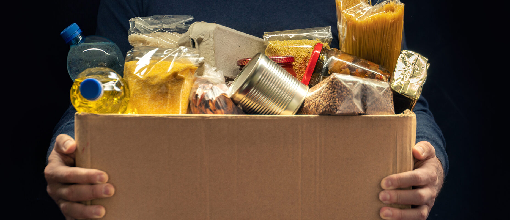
Q1. 41 millimeters: is the metal tin can located at 266,88 wider than that? Return JSON.
A1. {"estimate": true}

Q2. How far away does the clear plastic packaging located at 349,97 sit from the point where this was shot, in millimeters? Return JSON.
A2. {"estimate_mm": 354}

Q3. Can you estimate how wide the plastic water bottle located at 90,52 actually is, in millimeters? Return JSON.
A3. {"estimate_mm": 72}

Q4. What's the depth to the glass jar with red lid located at 340,65, in millimeters? Return JSON.
A4. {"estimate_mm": 458}

